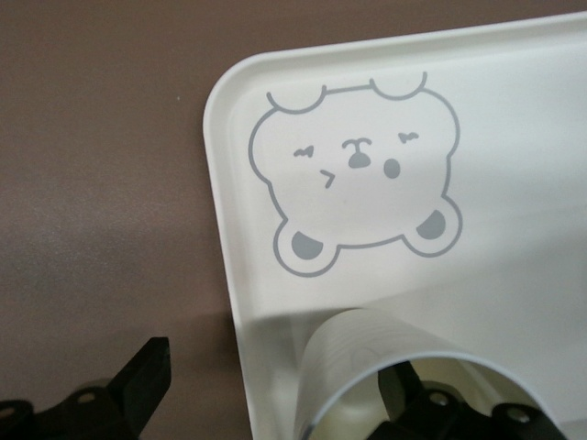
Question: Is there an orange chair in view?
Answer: No

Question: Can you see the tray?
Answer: Yes

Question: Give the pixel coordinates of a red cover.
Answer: Can't see any red cover

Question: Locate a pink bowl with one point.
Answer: Not in the image

